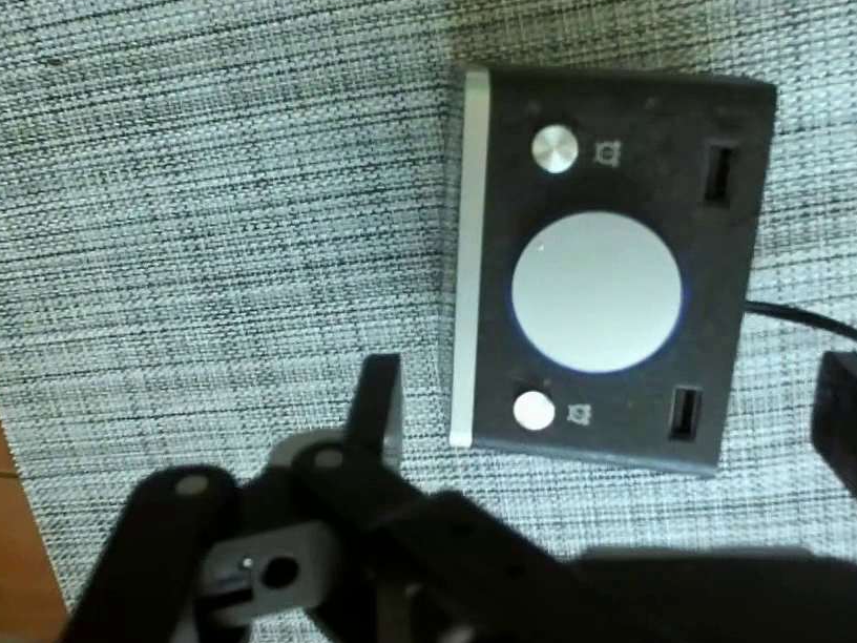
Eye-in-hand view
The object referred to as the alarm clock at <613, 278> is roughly 93mm long.
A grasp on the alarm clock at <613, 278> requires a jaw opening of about 66mm.
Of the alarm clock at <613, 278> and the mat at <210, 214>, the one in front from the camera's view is the alarm clock.
